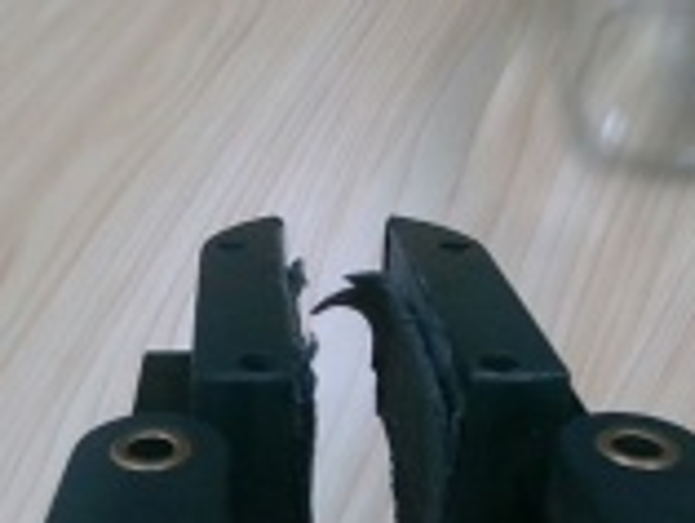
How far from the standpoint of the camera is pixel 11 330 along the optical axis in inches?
10.90

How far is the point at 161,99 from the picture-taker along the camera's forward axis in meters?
0.323

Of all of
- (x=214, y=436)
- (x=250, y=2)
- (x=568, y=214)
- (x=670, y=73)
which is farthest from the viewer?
(x=250, y=2)

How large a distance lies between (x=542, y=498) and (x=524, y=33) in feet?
0.829

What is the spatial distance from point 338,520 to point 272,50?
0.551 ft

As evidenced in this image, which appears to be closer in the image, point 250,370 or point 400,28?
point 250,370

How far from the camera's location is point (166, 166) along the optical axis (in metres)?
0.306

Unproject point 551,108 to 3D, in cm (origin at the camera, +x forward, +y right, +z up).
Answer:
(29.5, 6.0, 4.5)

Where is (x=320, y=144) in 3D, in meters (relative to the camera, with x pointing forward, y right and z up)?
(0.301, -0.009, 0.036)

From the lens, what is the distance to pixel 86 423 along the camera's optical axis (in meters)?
0.255

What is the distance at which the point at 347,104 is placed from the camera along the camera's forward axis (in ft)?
1.014

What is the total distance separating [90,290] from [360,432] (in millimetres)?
96

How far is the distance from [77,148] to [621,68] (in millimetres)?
174

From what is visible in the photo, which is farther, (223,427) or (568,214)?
(568,214)

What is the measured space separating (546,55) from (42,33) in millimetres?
182

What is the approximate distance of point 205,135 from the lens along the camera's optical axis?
31.1 centimetres

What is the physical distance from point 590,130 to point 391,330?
0.196 meters

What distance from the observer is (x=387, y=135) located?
0.981 feet

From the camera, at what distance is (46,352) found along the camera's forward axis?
0.271 m

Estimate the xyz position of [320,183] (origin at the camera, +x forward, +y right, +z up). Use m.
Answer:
(0.291, -0.009, 0.023)

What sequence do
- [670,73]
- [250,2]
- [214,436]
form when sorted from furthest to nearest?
[250,2] → [670,73] → [214,436]

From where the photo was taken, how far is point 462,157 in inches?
11.38

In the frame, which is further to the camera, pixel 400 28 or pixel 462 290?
pixel 400 28
